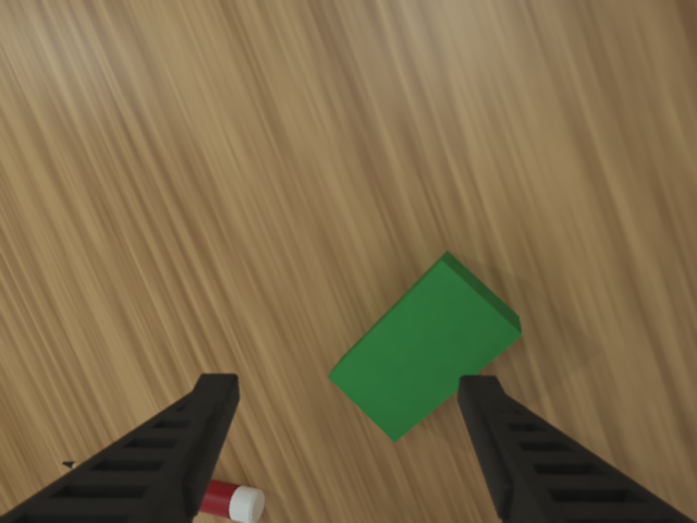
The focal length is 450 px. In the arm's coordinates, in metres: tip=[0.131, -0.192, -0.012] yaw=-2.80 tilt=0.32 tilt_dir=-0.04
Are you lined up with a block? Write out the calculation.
Block: pixel (425, 347)
Going straight down, the gripper lands at: (378, 340)
Offset right in the picture ≈ 0.015 m
Offset up in the picture ≈ 0.000 m
Picture right, in the arm's axes = (cos(yaw), sin(yaw)) = (cos(-2.80), sin(-2.80)) = (-0.942, -0.335)
Picture up, in the arm's axes = (-sin(yaw), cos(yaw)) = (0.335, -0.942)
Move = offset right · picture right + offset up · picture up = 0.015 · (-0.942, -0.335) + 0.000 · (0.335, -0.942) = (-0.014, -0.005) m
New position = tip + move = (0.131, -0.192) + (-0.014, -0.005) = (0.117, -0.197) m
Distance to move = √((-0.014)² + (-0.005)²) = 0.015 m
Lined up (within 0.02 m)? 0.015 < 0.02, so yes
